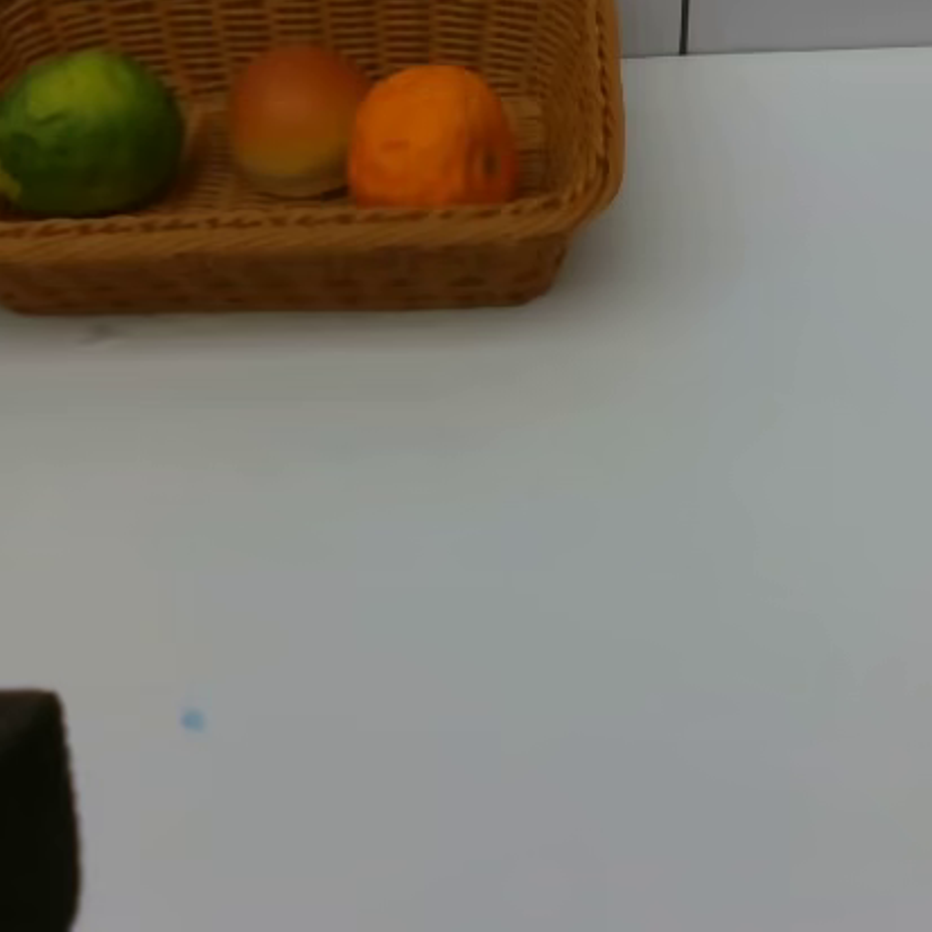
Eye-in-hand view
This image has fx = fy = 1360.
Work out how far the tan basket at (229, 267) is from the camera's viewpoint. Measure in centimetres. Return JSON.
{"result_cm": 54.2}

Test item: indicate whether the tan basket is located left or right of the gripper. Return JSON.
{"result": "left"}

